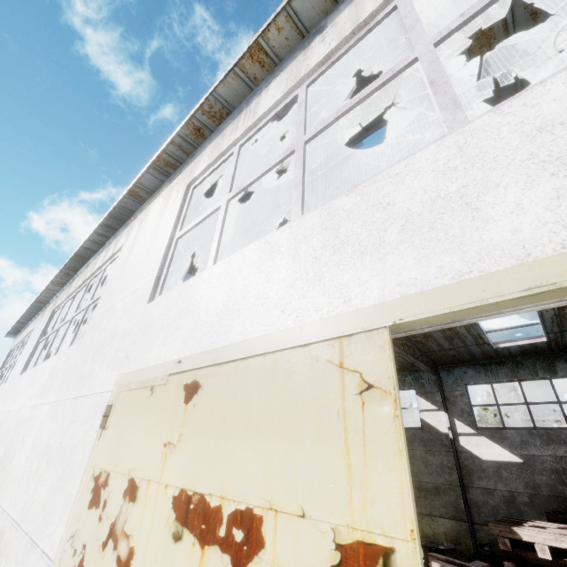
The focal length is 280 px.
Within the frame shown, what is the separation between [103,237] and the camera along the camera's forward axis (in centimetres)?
734

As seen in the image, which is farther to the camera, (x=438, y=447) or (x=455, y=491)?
(x=438, y=447)

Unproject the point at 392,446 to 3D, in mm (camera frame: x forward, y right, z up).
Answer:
(982, 376, -563)

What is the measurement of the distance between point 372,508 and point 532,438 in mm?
16304

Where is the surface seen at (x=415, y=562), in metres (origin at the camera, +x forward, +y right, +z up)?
(0.82, 0.38, -0.80)

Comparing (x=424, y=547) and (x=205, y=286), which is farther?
(x=424, y=547)

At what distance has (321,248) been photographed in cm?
171

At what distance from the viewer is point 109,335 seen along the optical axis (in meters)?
3.87

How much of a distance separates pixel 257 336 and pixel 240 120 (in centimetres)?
341

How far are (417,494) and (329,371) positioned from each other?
56.9 feet

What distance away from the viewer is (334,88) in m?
4.11

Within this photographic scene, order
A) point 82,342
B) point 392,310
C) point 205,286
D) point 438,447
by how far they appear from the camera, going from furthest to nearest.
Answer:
point 438,447
point 82,342
point 205,286
point 392,310

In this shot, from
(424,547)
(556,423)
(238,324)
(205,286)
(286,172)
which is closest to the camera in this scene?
(238,324)

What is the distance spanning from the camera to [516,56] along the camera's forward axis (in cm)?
378

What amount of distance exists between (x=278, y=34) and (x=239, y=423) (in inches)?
171

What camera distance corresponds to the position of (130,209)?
20.9 ft

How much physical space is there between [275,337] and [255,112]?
3234 mm

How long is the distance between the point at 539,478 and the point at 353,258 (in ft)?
53.4

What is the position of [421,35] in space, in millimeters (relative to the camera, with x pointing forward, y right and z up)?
(2031, 987, 1774)

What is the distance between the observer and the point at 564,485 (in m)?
11.0

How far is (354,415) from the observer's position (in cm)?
111

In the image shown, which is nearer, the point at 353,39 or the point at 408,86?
the point at 353,39

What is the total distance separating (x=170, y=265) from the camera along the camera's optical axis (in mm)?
3674
